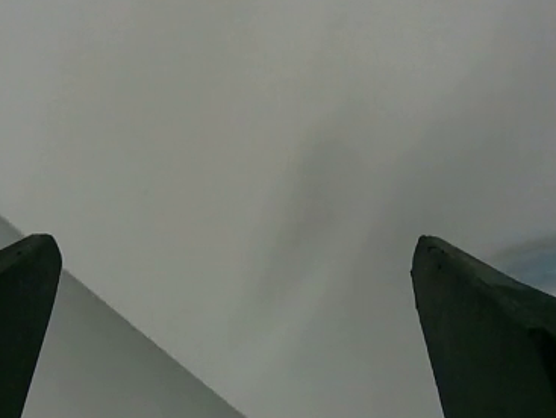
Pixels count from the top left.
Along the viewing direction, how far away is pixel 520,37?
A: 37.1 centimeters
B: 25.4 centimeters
B: 25.4 centimeters
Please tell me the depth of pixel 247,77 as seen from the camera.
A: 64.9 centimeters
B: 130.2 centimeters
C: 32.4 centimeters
C: 32.4 centimeters
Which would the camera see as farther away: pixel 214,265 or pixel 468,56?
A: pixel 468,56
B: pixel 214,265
B: pixel 214,265
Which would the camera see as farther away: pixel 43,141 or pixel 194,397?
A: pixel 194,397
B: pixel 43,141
A: pixel 194,397
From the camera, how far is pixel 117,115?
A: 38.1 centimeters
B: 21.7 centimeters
A: 38.1 centimeters
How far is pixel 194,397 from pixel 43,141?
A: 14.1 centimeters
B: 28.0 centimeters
B: 28.0 centimeters
